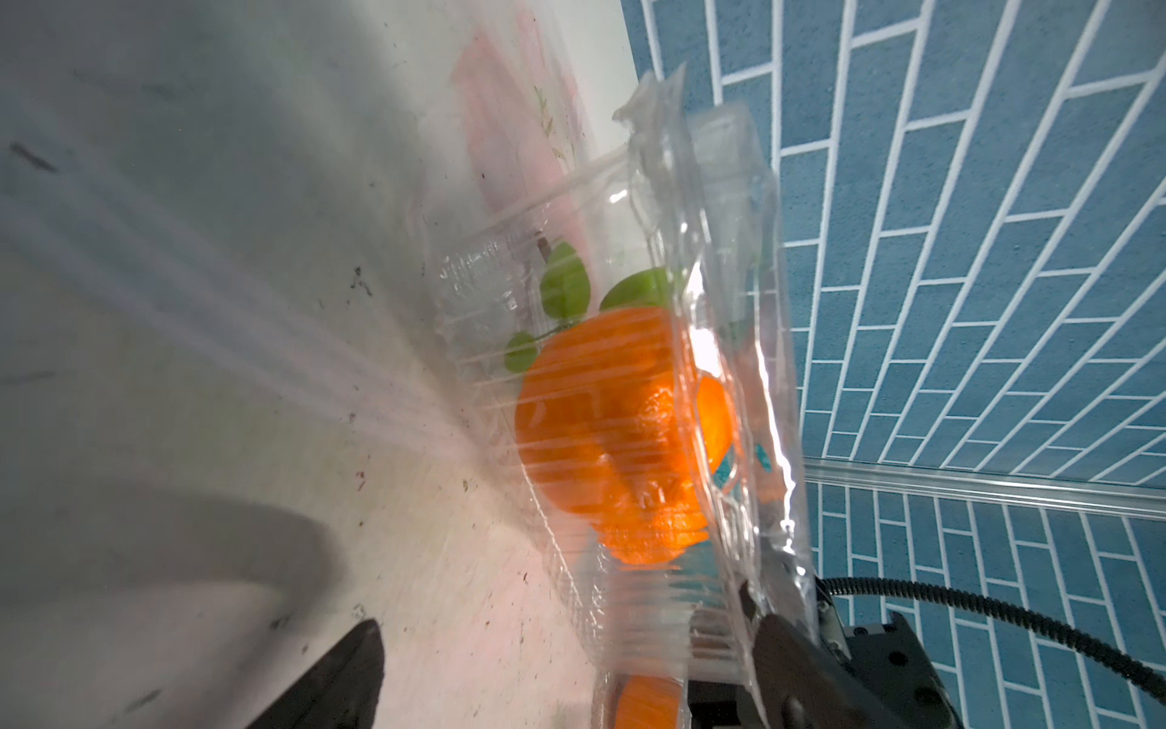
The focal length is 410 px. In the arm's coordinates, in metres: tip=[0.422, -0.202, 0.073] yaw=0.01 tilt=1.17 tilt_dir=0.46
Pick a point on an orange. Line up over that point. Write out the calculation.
Orange: at (650, 700)
Spot straight below the gripper: (397, 570)
Error right in the picture ~ 0.175 m
Error up in the picture ~ -0.154 m
Picture right, in the arm's axes = (cos(yaw), sin(yaw)) = (cos(0.01), sin(0.01)) = (1.000, 0.010)
Picture up, in the arm's axes = (-sin(yaw), cos(yaw)) = (-0.010, 1.000)
Move = error right * picture right + error up * picture up = 0.175 * (1.000, 0.010) + (-0.154) * (-0.010, 1.000) = (0.177, -0.152) m
New position = tip + move = (0.422, -0.202) + (0.177, -0.152) = (0.599, -0.354) m
Length of the move = sqrt(0.177**2 + (-0.152)**2) = 0.233 m
Lined up to begin with (within 0.02 m)? 0.233 >= 0.02, so no
